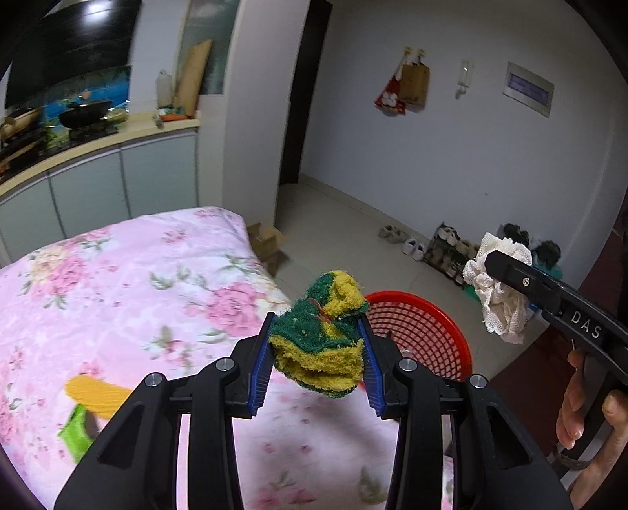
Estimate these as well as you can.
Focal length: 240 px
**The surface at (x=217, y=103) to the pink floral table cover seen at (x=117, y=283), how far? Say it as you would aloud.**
Three feet.

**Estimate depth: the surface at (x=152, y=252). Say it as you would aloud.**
One foot.

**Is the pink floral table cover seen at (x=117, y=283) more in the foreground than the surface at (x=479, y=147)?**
Yes.

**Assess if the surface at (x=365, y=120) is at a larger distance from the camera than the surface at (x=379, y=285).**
Yes.

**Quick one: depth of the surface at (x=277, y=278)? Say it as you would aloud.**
Four feet.

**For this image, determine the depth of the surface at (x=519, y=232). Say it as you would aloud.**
Four feet.

